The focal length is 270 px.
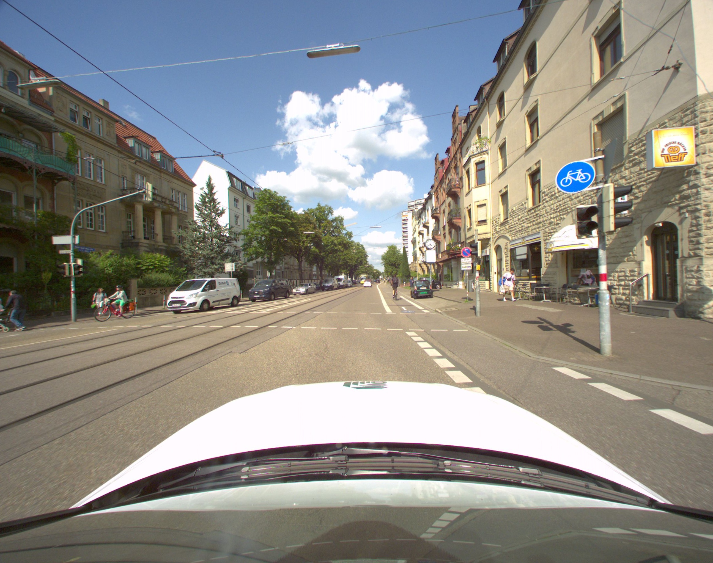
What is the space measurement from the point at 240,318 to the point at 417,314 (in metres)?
7.59

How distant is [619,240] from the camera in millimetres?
9559

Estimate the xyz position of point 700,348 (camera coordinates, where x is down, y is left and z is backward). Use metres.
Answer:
(1.24, -6.18, -4.86)

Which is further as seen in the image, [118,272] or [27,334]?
[118,272]

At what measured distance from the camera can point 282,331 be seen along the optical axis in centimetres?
803

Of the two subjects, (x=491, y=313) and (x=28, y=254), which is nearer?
(x=491, y=313)

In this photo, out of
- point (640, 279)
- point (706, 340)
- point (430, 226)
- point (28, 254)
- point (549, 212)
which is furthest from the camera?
point (430, 226)

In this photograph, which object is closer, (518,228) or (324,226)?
(518,228)

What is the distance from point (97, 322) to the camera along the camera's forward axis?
12.4 meters

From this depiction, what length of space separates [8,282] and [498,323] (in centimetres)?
2490

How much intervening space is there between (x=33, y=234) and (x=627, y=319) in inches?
1151

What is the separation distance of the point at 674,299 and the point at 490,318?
16.2ft

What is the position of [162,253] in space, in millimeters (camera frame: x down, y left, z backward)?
(-2566, 19363, -25906)

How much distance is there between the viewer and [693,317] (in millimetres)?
7022

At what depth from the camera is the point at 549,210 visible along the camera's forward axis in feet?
44.7

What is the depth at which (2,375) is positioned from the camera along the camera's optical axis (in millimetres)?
4660

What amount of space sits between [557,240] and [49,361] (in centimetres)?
1621

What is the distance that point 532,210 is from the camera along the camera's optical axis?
15195 mm

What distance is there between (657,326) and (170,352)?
38.0 feet

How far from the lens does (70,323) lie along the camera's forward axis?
1254cm

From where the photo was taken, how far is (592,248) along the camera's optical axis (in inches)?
490

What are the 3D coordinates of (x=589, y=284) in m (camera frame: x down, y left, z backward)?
(0.19, -10.00, -11.71)

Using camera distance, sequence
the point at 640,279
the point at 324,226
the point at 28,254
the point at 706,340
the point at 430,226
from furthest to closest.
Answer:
the point at 324,226
the point at 430,226
the point at 28,254
the point at 640,279
the point at 706,340
